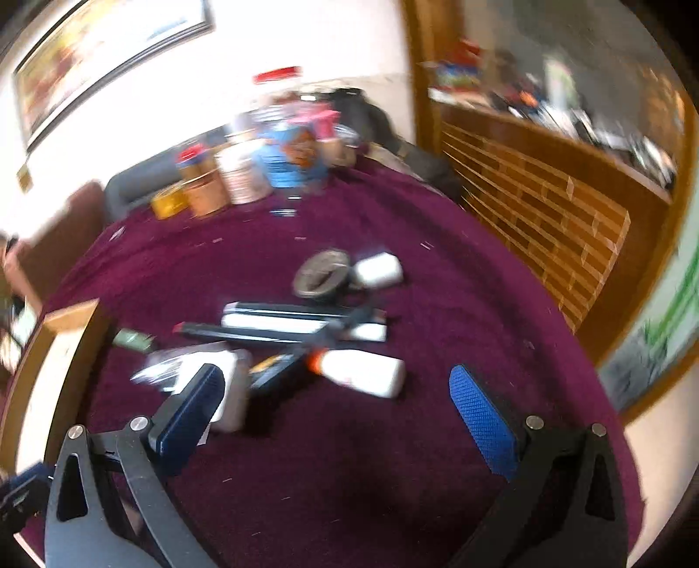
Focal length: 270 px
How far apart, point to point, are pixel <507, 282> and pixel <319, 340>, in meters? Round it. That's roughly 0.17 meters.
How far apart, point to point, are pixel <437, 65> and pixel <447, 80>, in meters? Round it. That's roughly 0.09 meters.
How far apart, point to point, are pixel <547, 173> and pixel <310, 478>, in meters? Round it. That's roughly 0.87 meters.
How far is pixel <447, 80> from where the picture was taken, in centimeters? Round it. That's 79 centimeters.
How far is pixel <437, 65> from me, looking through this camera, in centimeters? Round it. I'd say 78 centimeters.
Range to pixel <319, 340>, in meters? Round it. About 0.18 meters.
